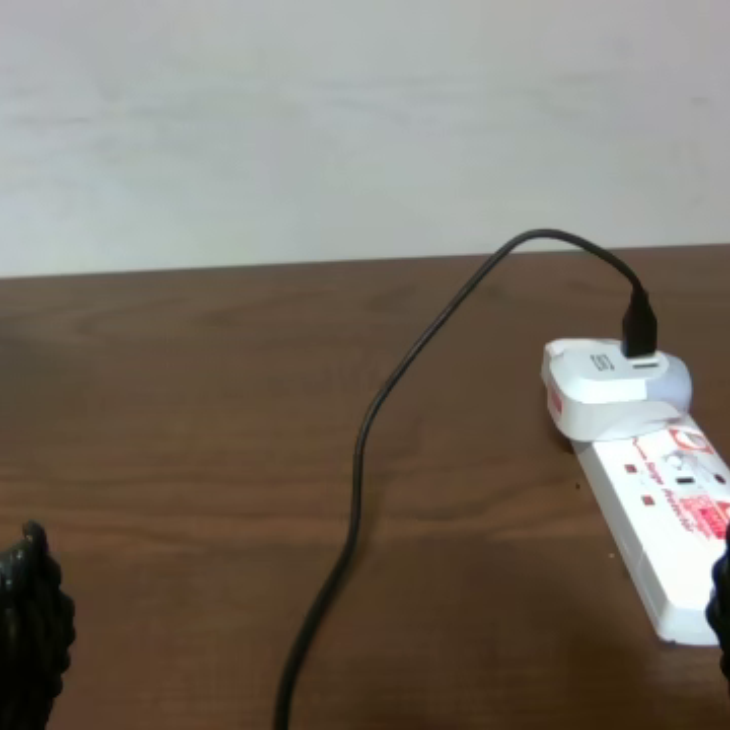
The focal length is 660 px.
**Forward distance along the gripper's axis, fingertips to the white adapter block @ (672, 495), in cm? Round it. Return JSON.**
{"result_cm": 17}

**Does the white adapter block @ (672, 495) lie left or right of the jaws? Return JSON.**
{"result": "right"}

